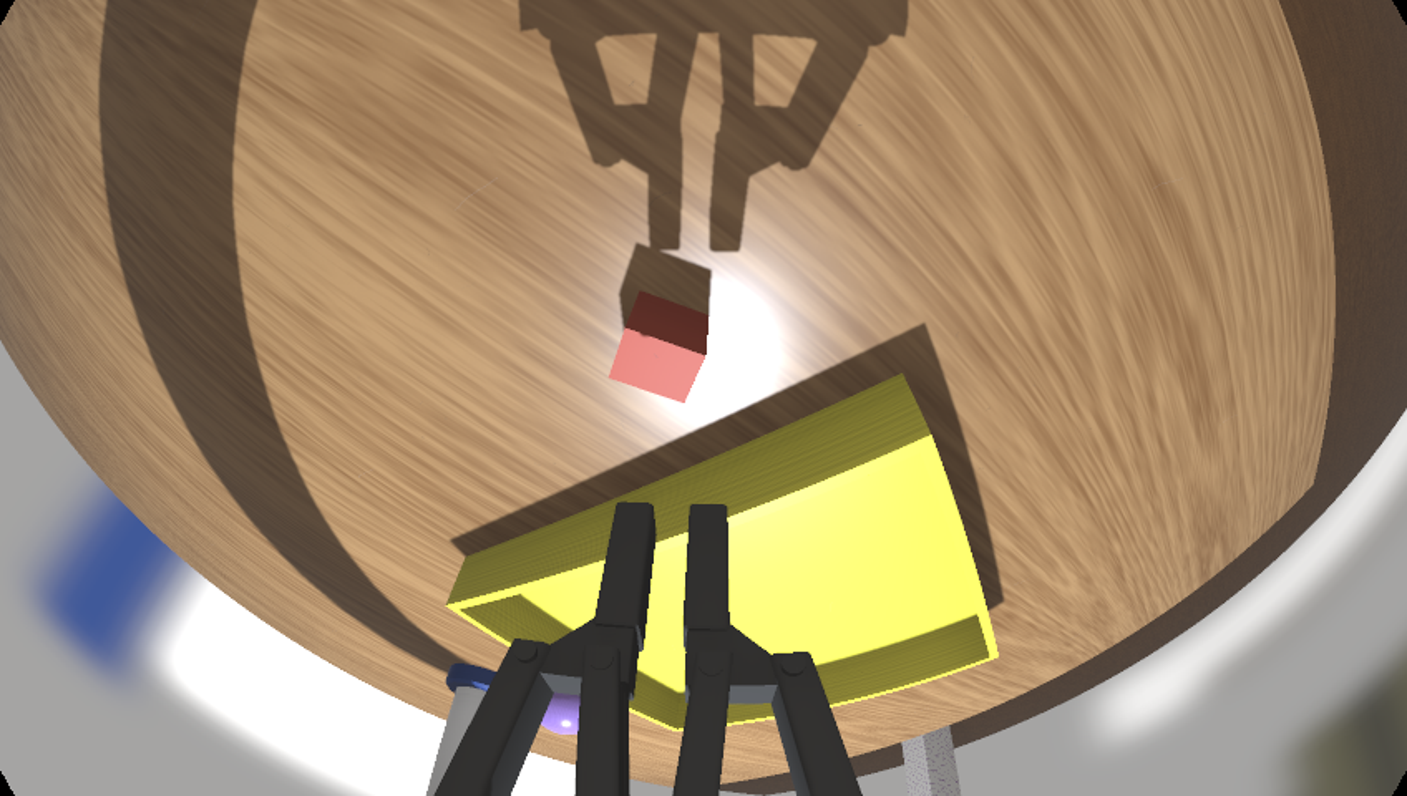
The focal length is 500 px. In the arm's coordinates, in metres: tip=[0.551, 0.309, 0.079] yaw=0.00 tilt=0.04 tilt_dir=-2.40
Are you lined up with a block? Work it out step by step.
Block: pixel (661, 347)
Going straight down, the gripper lands at: (692, 359)
Offset right in the image ≈ -0.008 m
Offset up in the image ≈ 0.021 m
Image right, in the arm's axes = (cos(yaw), sin(yaw)) = (cos(0.00), sin(0.00)) = (1.000, 0.000)
Image up, in the arm's axes = (-sin(yaw), cos(yaw)) = (0.000, 1.000)
Move = offset right × image right + offset up × image up = -0.008 × (1.000, 0.000) + 0.021 × (0.000, 1.000) = (-0.008, 0.021) m
New position = tip + move = (0.551, 0.309) + (-0.008, 0.021) = (0.543, 0.330) m
Length of the move = √((-0.008)² + 0.021²) = 0.022 m
Lined up (within 0.02 m)? 0.022 ≥ 0.02, so no
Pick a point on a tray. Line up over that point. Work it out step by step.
Tray: pixel (788, 567)
Going straight down, the gripper lands at: (692, 359)
Offset right in the image ≈ 0.049 m
Offset up in the image ≈ -0.127 m
Image right, in the arm's axes = (cos(yaw), sin(yaw)) = (cos(0.00), sin(0.00)) = (1.000, 0.000)
Image up, in the arm's axes = (-sin(yaw), cos(yaw)) = (0.000, 1.000)
Move = offset right × image right + offset up × image up = 0.049 × (1.000, 0.000) + (-0.127) × (0.000, 1.000) = (0.049, -0.127) m
New position = tip + move = (0.551, 0.309) + (0.049, -0.127) = (0.600, 0.182) m
Length of the move = √(0.049² + (-0.127)²) = 0.136 m
Lined up before the move (within 0.02 m)? 0.136 ≥ 0.02, so no
